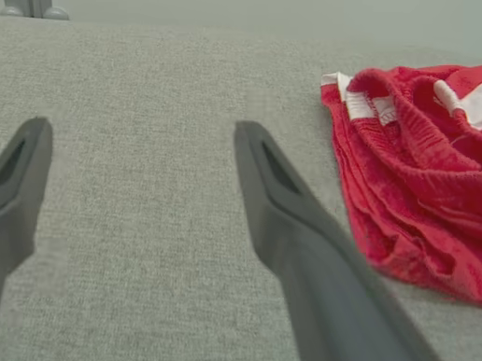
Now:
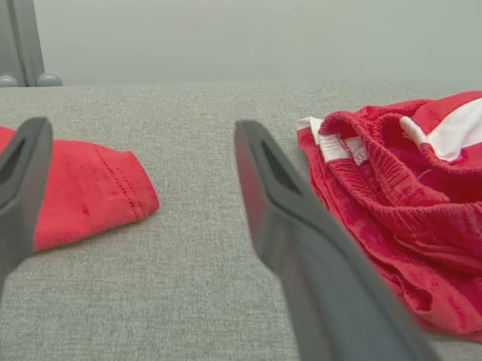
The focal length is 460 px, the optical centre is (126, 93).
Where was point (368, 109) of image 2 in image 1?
[400, 70]
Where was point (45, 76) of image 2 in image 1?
[52, 10]
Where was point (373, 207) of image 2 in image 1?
[399, 168]
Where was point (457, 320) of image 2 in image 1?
[474, 286]
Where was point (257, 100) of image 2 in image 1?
[278, 52]
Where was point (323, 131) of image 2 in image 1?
[351, 88]
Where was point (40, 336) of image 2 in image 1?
[51, 266]
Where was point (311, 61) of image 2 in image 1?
[326, 19]
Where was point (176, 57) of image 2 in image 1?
[189, 3]
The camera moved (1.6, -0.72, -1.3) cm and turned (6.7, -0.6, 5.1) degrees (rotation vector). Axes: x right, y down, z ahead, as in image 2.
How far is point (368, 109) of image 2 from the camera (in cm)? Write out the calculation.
Match in image 1: (400, 70)
Lens distortion: small
With the camera's turn undone = (400, 70) rotated by (-6.7, 0.6, -5.1) degrees = (405, 99)
Shift in x = 405 - 368 = 37 px
Pixels from centre = 405 - 126 = 279 px
Depth = (focal length · move right - pixels from centre · move ahead) / shift = (460 · 1.6 - 279 · (-1.3)) / 37 = (736 - (-362.7)) / 37 = 1098.7 / 37 = 29.7 cm
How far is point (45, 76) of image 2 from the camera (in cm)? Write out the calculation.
Match in image 1: (52, 10)
Lens distortion: small
With the camera's turn undone = (52, 10) rotated by (-6.7, 0.6, -5.1) degrees = (53, 71)
Shift in x = 53 - 45 = 8 px, too small to triangulate
Depth by eye ≈ 75.1 cm
